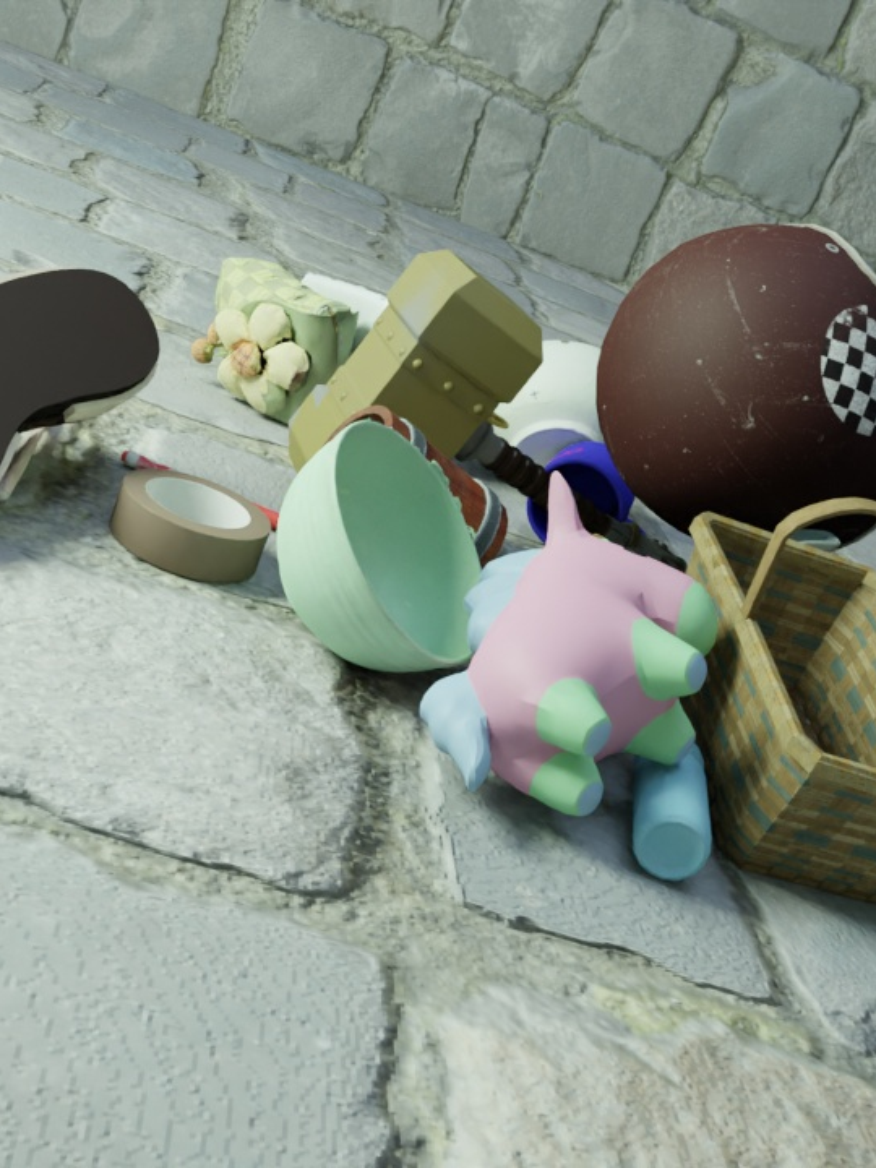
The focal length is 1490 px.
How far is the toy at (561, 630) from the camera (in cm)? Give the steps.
Edges: (613, 543), (467, 789)
Actual span ≈ 15.7 cm
Span in pixels = √((613 − 467)² + (789 − 543)²) = 286 px
Depth = focal length × actual span / span in pixels = 1490 × 15.7 / 286 = 81.8 cm
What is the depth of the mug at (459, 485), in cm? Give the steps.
Edges: (362, 408), (504, 545)
Actual span ≈ 12.8 cm
Span in pixels = √((504 − 362)² + (545 − 408)²) = 197 px
Depth = focal length × actual span / span in pixels = 1490 × 12.8 / 197 = 96.8 cm
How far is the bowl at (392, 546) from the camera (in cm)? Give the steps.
Edges: (379, 422), (379, 671)
Actual span ≈ 14.4 cm
Span in pixels = 671 − 422 = 249 px
Depth = focal length × actual span / span in pixels = 1490 × 14.4 / 249 = 86.2 cm
